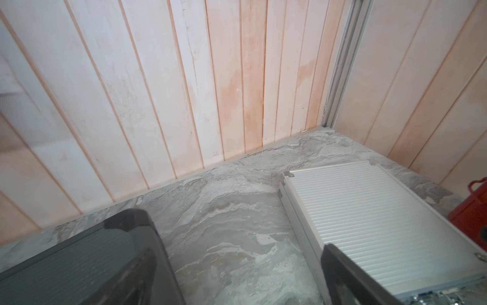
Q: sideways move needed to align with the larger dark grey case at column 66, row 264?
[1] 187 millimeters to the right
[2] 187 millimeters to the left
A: 2
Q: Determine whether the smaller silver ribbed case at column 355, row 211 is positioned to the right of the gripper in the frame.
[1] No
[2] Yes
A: 2
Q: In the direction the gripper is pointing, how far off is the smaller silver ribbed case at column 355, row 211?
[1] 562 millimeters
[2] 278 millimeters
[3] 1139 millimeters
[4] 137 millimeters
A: 4
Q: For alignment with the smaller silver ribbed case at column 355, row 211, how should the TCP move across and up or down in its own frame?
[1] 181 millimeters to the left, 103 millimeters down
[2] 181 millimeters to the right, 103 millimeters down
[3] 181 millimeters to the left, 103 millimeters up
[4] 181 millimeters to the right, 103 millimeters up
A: 2
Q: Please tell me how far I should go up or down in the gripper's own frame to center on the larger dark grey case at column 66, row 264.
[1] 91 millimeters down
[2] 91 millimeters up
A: 1
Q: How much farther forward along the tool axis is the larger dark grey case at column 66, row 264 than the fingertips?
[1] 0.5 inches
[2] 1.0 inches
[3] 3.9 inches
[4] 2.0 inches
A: 4
